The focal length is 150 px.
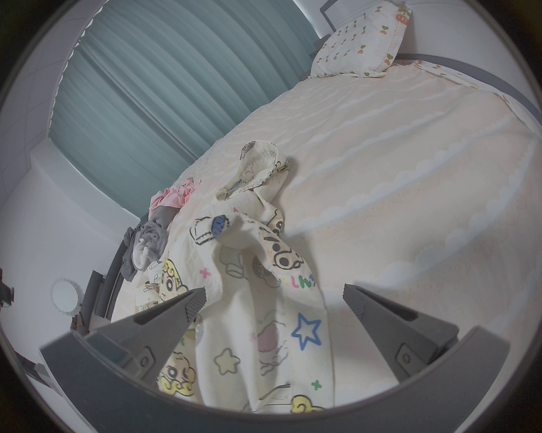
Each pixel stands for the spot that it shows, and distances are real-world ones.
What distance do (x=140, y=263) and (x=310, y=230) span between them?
0.509m

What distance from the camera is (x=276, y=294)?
0.116 meters

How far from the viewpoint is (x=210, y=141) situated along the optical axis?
1.348 metres

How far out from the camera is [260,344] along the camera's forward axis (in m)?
0.093

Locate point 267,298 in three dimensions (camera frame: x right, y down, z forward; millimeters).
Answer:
(-3, 72, 119)

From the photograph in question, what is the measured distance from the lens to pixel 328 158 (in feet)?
0.606

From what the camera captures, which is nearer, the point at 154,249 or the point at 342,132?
the point at 342,132

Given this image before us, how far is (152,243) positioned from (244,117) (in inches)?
52.59

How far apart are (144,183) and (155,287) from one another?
6.893 ft

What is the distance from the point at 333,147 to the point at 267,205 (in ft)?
0.432

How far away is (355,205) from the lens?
131mm

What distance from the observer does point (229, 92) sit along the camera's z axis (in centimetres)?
103.0

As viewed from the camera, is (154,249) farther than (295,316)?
Yes

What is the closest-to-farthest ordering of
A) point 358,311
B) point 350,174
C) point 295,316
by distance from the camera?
point 358,311 → point 295,316 → point 350,174

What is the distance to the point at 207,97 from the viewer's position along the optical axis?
1.030 meters

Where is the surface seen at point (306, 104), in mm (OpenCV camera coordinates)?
(117, -366, 394)

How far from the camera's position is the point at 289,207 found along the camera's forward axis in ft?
0.588

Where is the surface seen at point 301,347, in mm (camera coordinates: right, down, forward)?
(21, 87, 76)

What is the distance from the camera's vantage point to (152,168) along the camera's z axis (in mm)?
1460

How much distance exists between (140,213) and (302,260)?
283.1 cm

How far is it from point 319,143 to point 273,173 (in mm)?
102

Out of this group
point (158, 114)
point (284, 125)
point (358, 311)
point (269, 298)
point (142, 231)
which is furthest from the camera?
point (158, 114)

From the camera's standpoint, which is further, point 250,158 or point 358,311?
point 250,158
